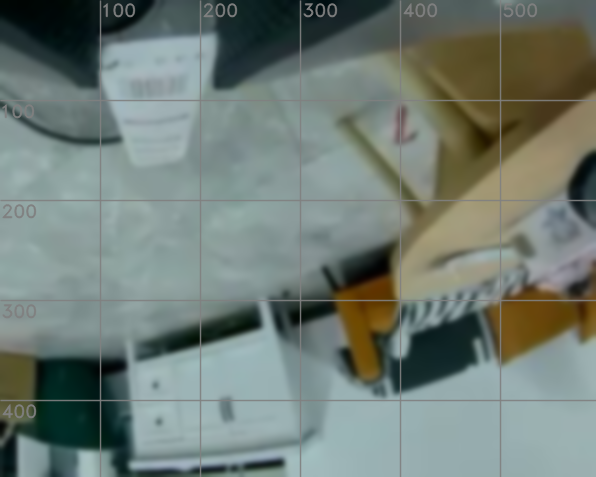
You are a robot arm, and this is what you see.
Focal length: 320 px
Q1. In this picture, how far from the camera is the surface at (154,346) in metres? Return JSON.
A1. {"result_m": 2.08}

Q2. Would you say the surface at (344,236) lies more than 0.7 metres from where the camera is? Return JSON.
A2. {"result": true}

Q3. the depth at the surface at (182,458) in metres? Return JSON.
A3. {"result_m": 1.49}

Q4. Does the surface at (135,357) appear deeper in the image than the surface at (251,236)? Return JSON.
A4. {"result": true}

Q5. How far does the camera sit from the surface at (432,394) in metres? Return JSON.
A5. {"result_m": 1.86}

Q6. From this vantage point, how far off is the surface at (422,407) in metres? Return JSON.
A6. {"result_m": 1.84}

